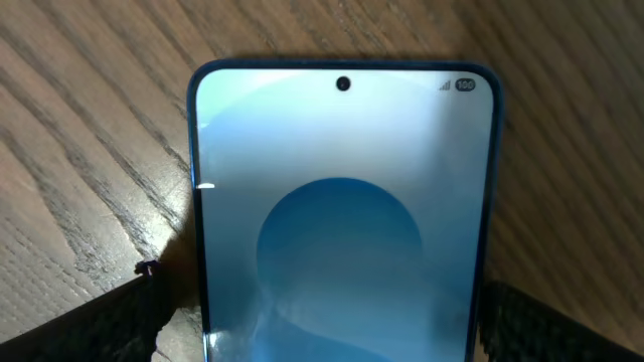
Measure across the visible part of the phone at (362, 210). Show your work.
Real size ≈ 8.1 cm
Opposite edges: (194, 210), (490, 210)
Apparent size = 490 − 194 = 296 px
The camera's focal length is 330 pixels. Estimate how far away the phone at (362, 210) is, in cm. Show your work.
Depth = focal length × real size ÷ apparent size = 330 × 8.1 ÷ 296 = 9.0 cm
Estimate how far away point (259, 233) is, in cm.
8.9
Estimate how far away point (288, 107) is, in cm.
8.3
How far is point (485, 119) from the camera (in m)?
0.085
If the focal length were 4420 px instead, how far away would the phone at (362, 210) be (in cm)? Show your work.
Depth = focal length × real size ÷ apparent size = 4420 × 8.1 ÷ 296 = 121.0 cm
